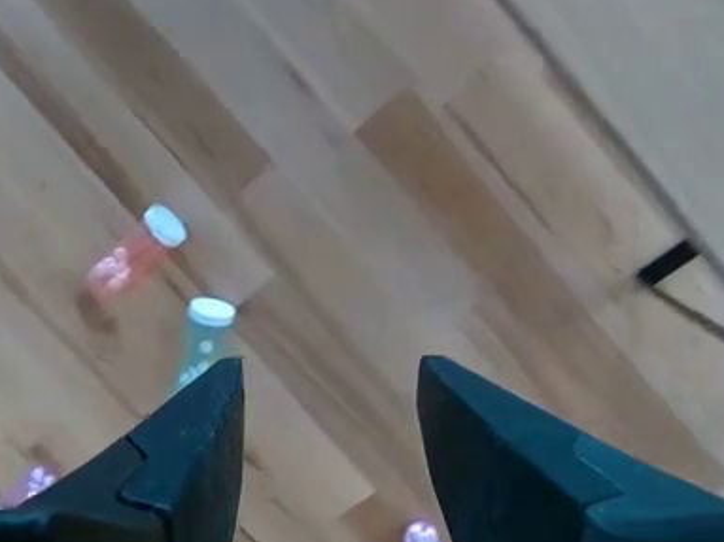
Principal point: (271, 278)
From the gripper's fingertips, what is the position of the pink bottle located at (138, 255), in millimeters? Axes: x right, y down, z forward. (-100, -32, 269)
